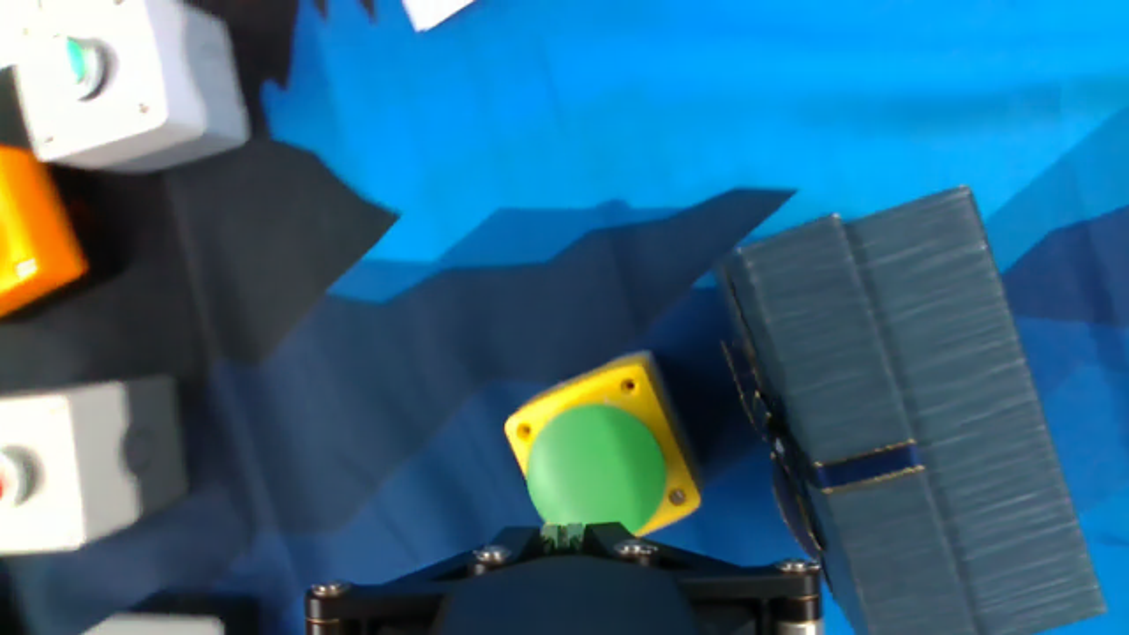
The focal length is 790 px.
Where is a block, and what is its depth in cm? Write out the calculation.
Location: (92, 466)
Edges: (77, 386), (96, 539)
Size in pixels = sqrt((96 - 77)**2 + (539 - 386)**2) = 154 px
Actual size ~ 7.7 cm
Distance from the camera = focal length * actual size / size in pixels = 790 * 7.7 / 154 = 39.5 cm
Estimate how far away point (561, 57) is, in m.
0.412
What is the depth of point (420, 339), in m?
0.439
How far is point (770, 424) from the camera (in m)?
0.298
